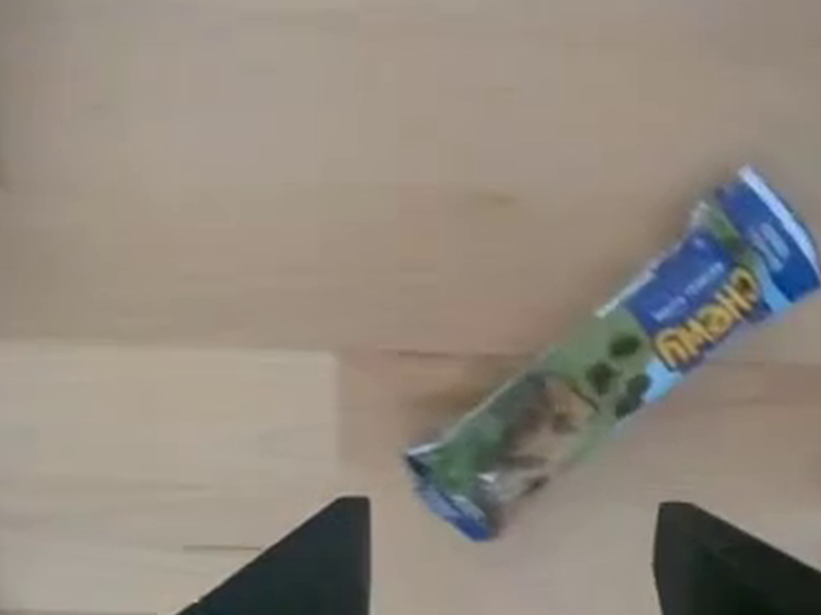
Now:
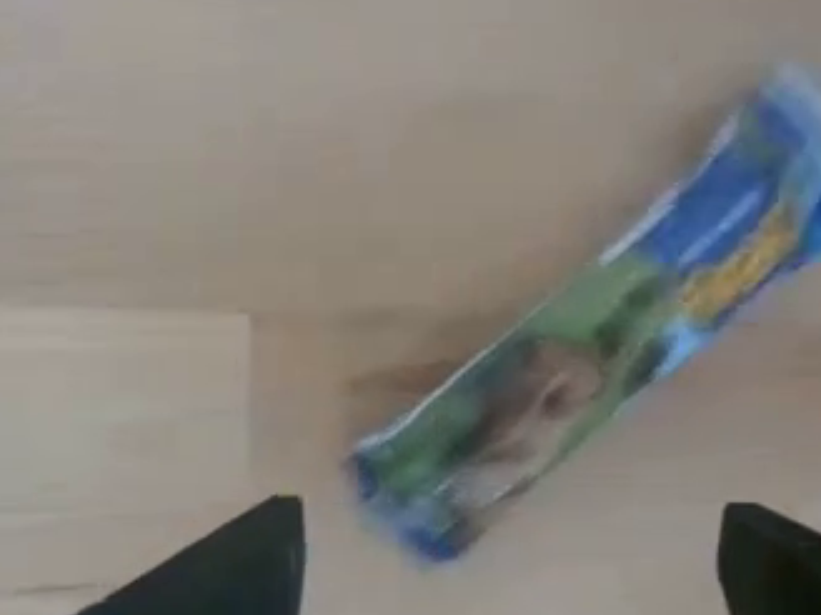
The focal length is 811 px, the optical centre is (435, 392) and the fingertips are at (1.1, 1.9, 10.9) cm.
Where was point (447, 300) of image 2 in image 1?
[484, 340]
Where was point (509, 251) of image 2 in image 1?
[528, 306]
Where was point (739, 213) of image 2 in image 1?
[705, 280]
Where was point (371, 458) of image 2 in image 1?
[423, 462]
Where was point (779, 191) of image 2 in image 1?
[738, 264]
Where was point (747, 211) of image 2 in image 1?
[712, 278]
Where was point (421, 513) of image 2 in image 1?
[462, 505]
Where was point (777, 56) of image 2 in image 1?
[744, 154]
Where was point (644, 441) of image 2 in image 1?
[640, 452]
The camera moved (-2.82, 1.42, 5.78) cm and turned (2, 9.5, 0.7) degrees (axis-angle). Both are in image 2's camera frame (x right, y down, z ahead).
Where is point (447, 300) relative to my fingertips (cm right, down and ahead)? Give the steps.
Match in image 1: (484, 340)
Lens distortion: small
With the camera's turn undone = (484, 340) rotated by (-2, -9.5, -0.7) degrees = (349, 369)
Parallax in x = 349 - 447 = -98 px
Pixels from centre = 349 - 435 = -86 px
Depth = (focal length · move right - pixels from centre · move ahead) / parallax = (811 · (-2.82) - (-86) · 5.78) / (-98) = (-2287.02 - (-497.08)) / (-98) = -1789.94 / (-98) = 18.3 cm
Right of the camera = (x - centre x) · depth / focal length = (447 - 435) · 18.3 / 811 = 0.3 cm
Down from the camera = (y - centre y) · depth / focal length = (300 - 392) · 18.3 / 811 = -2.1 cm
From the fingertips = (right, down, depth) - fingertips = (0.3, -2.1, 18.3) - (1.1, 1.9, 10.9) = (-0.8, -4.0, 7.4) cm
Between the fingers? no
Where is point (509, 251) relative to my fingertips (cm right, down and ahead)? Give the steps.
Match in image 1: (528, 306)
Lens distortion: small
With the camera's turn undone = (528, 306) rotated by (-2, -9.5, -0.7) degrees = (392, 335)
Parallax in x = 392 - 509 = -117 px
Pixels from centre = 392 - 435 = -43 px
Depth = (focal length · move right - pixels from centre · move ahead) / parallax = (811 · (-2.82) - (-43) · 5.78) / (-117) = (-2287.02 - (-248.54)) / (-117) = -2038.48 / (-117) = 17.4 cm
Right of the camera = (x - centre x) · depth / focal length = (509 - 435) · 17.4 / 811 = 1.6 cm
Down from the camera = (y - centre y) · depth / focal length = (251 - 392) · 17.4 / 811 = -3.0 cm
From the fingertips = (right, down, depth) - fingertips = (1.6, -3.0, 17.4) - (1.1, 1.9, 10.9) = (0.5, -4.9, 6.5) cm
Between the fingers? no
